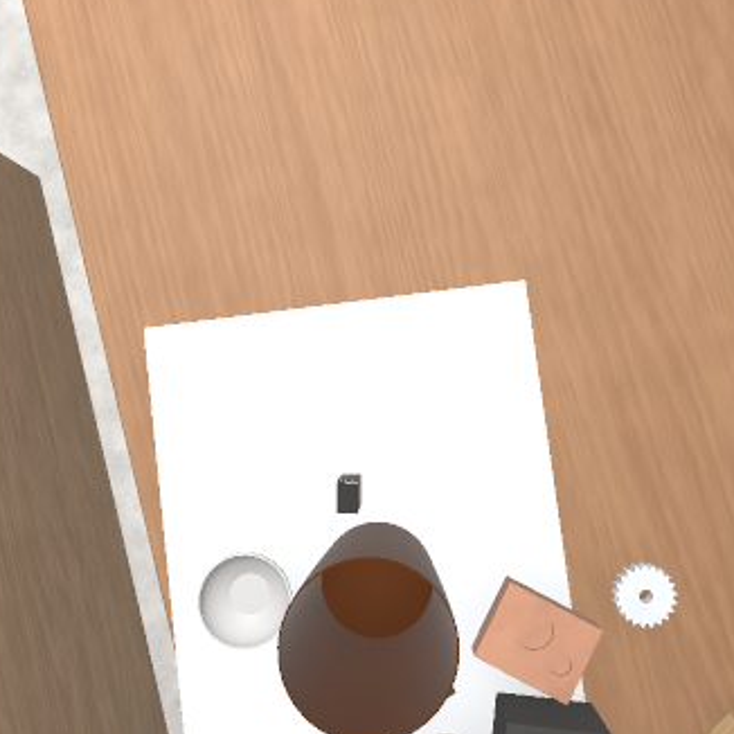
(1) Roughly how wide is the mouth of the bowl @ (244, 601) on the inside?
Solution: 3.2 inches.
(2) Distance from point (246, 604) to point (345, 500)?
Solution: 6.1 inches.
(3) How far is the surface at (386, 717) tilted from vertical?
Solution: 1 degree.
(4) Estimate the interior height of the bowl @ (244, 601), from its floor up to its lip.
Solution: 1.1 inches.
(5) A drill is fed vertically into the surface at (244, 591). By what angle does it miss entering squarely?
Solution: 1 degree.
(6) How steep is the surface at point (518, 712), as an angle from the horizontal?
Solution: 90 degrees.
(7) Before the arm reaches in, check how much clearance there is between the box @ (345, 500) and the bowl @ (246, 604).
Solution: 3.0 inches.
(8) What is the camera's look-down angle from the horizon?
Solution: 87 degrees.
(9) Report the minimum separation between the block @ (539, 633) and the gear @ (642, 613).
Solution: 0.9 inches.
